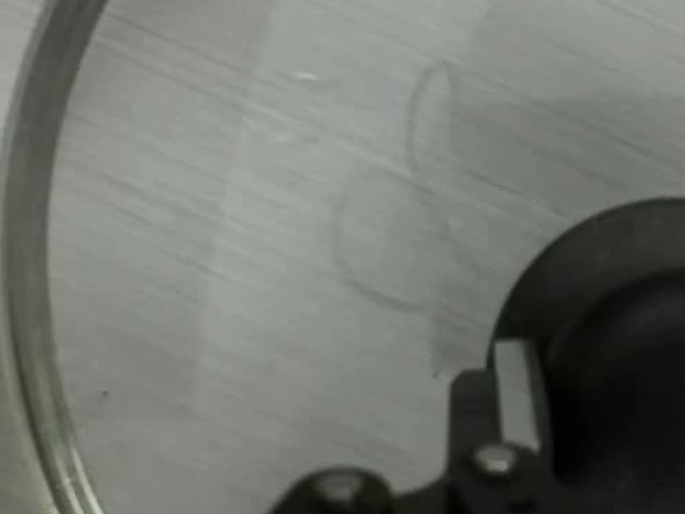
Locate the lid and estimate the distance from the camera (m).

(604, 110), 0.277 metres

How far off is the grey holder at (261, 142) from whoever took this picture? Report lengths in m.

I can't spot any grey holder.

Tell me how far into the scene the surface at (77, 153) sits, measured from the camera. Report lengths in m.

About 0.292 metres

